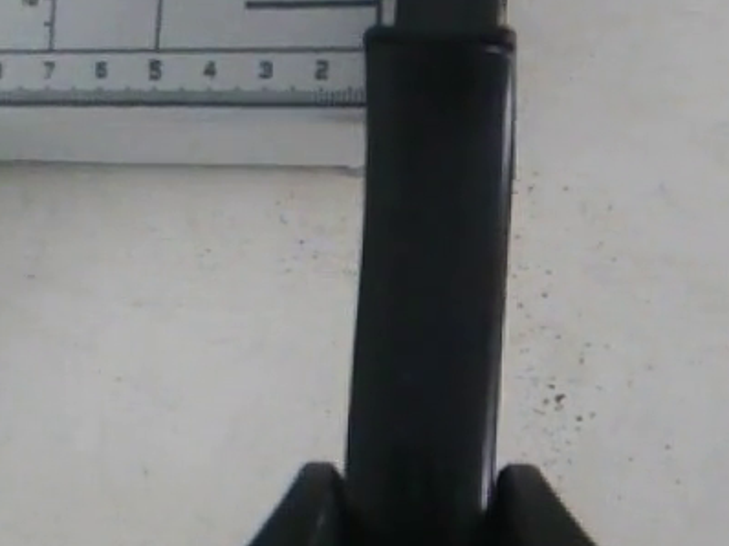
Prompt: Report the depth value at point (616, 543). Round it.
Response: 17 cm

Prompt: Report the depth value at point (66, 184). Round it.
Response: 21 cm

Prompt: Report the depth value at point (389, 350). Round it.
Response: 10 cm

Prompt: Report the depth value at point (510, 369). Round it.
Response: 18 cm

